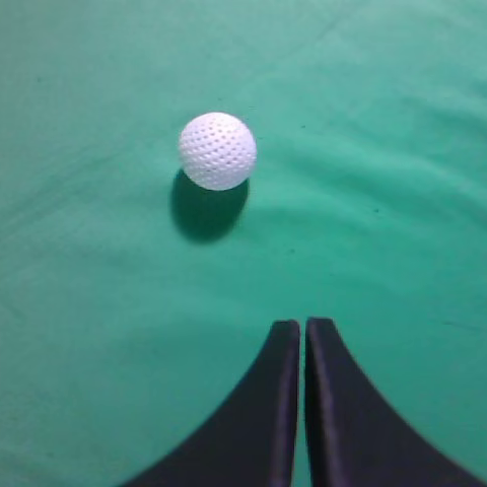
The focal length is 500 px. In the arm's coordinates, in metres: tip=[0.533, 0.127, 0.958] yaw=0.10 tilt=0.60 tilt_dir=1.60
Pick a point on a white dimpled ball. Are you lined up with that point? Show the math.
White dimpled ball: at (217, 144)
Where the gripper would land if lowered vertically: (289, 350)
Error right in the image ≈ -0.036 m
Error up in the image ≈ 0.097 m
Image right, in the arm's axes = (cos(yaw), sin(yaw)) = (cos(0.10), sin(0.10)) = (0.995, 0.100)
Image up, in the arm's axes = (-sin(yaw), cos(yaw)) = (-0.100, 0.995)
Move = error right * image right + error up * image up = -0.036 * (0.995, 0.100) + 0.097 * (-0.100, 0.995) = (-0.046, 0.093) m
Target = tip + move = (0.533, 0.127) + (-0.046, 0.093) = (0.487, 0.220) m
Length of the move = sqrt((-0.046)^2 + 0.093^2) = 0.104 m
Lined up (within 0.02 m)? 0.104 >= 0.02, so no
